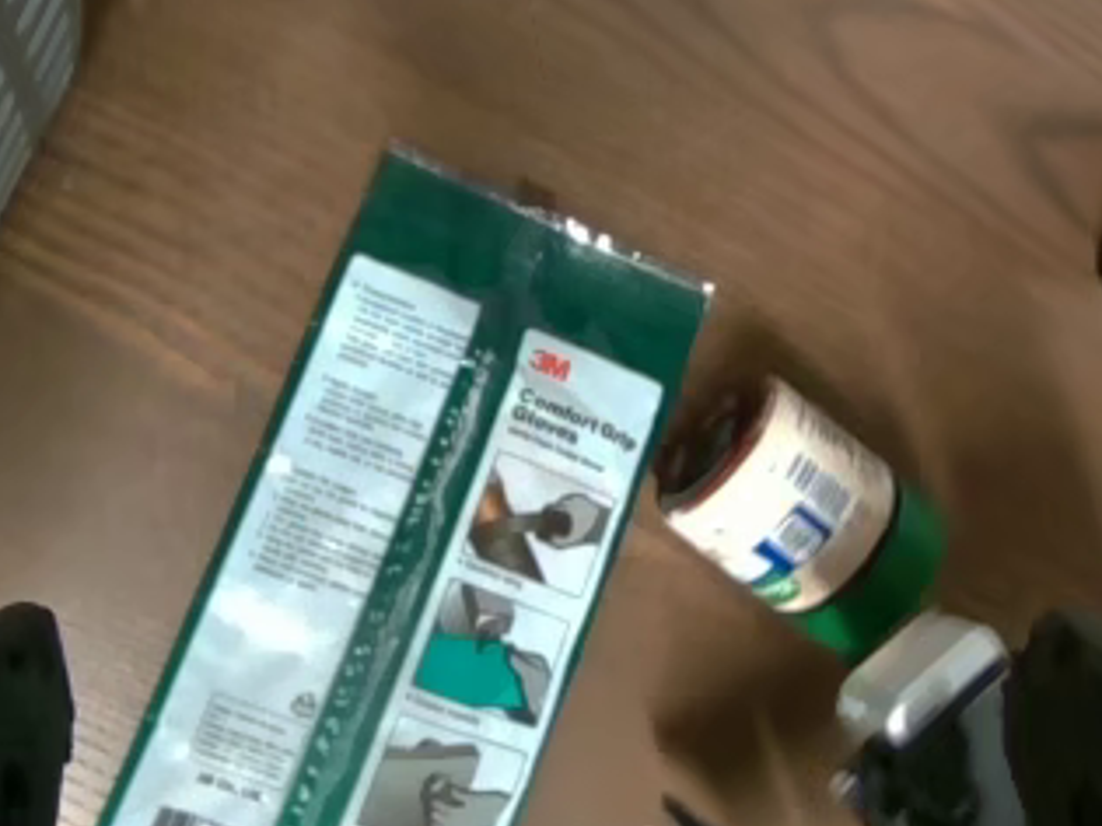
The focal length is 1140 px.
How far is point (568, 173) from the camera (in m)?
0.456
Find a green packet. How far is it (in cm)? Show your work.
Position in the image: (376, 652)
Edges: (233, 515), (578, 659)
Size in the image = sqrt((578 - 233)**2 + (659 - 515)**2) = 374 px
Actual size ~ 13.6 cm
Distance = focal length * actual size / size in the image = 1140 * 13.6 / 374 = 41.5 cm
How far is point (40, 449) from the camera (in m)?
0.392
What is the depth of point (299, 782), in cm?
38.2
